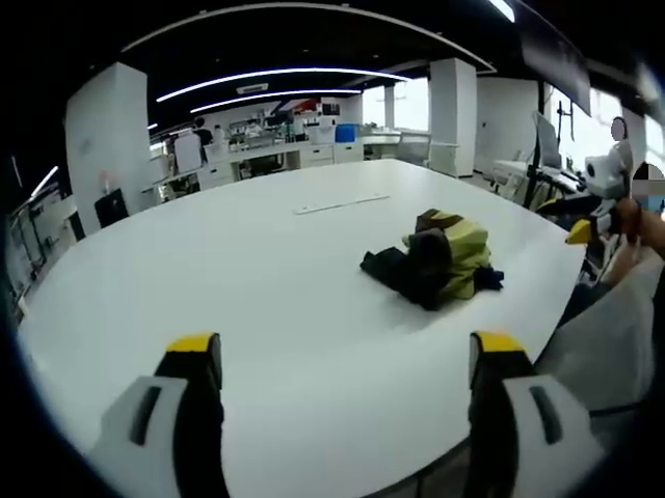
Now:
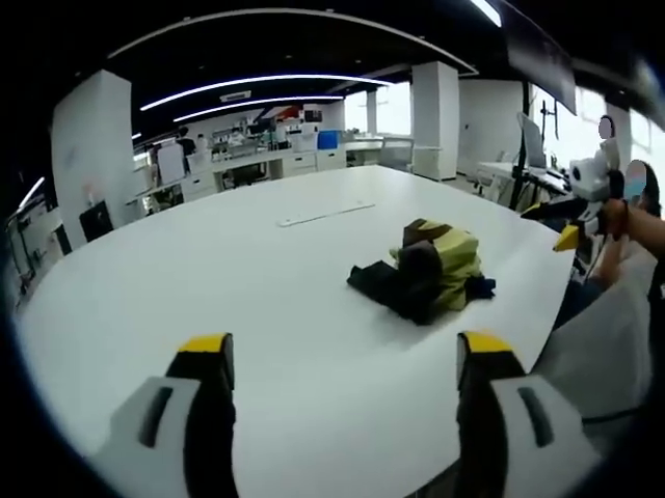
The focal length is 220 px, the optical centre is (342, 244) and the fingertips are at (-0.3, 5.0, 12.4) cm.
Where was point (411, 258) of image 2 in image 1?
[422, 244]
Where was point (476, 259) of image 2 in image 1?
[485, 250]
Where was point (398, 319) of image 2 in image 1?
[407, 303]
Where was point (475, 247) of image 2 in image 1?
[485, 238]
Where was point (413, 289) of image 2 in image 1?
[422, 274]
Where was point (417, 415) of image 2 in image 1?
[421, 399]
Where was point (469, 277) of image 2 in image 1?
[478, 267]
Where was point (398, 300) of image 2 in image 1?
[408, 285]
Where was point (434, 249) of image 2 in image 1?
[445, 237]
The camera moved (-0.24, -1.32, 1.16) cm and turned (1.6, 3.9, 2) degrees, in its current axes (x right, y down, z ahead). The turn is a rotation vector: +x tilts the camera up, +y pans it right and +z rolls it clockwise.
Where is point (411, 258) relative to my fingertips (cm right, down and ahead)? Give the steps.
Match in image 1: (422, 244)
Lens distortion: too large to triangulate
Depth by eye ~ 25.9 cm
Right of the camera ~ 8.4 cm
Down from the camera ~ 1.7 cm
Offset = (right, down, depth) - fingertips = (8.4, 1.7, 25.9) - (-0.3, 5.0, 12.4) = (8.7, -3.3, 13.5) cm
Between the fingers? no
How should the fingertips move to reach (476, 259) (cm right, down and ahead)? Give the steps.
Match in image 1: (485, 250)
Lens distortion: too large to triangulate
Depth by eye ~ 29.0 cm
Right of the camera ~ 20.5 cm
Down from the camera ~ 2.4 cm
Offset = (right, down, depth) - fingertips = (20.5, 2.4, 29.0) - (-0.3, 5.0, 12.4) = (20.8, -2.6, 16.6) cm
Between the fingers? no
